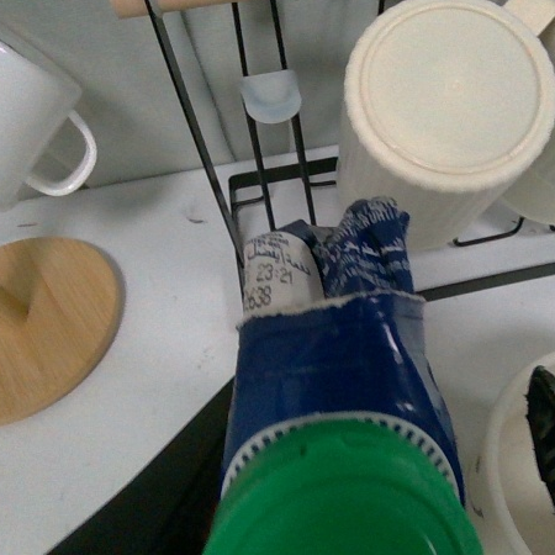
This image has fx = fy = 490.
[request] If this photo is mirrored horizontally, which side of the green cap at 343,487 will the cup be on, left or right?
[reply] Left.
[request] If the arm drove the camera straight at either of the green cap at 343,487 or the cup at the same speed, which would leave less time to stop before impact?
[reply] The green cap.
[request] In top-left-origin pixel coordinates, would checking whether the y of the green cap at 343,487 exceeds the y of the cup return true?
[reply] Yes.
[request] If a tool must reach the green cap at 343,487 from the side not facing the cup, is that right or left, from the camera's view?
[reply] Left.
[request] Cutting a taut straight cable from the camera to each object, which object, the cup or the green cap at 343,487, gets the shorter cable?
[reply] The green cap.
